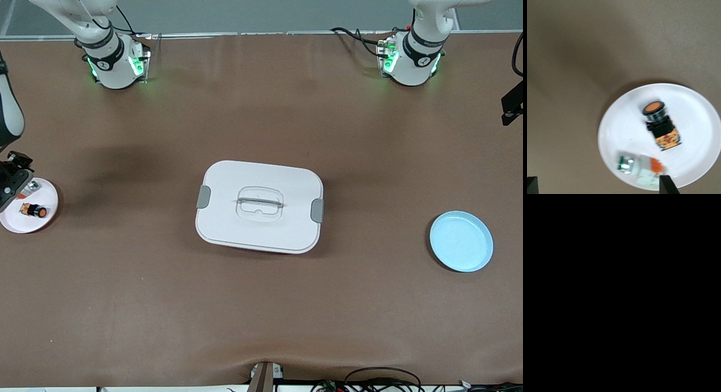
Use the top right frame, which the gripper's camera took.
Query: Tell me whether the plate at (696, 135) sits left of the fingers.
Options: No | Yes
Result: No
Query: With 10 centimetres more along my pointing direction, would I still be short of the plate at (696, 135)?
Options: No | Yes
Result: Yes
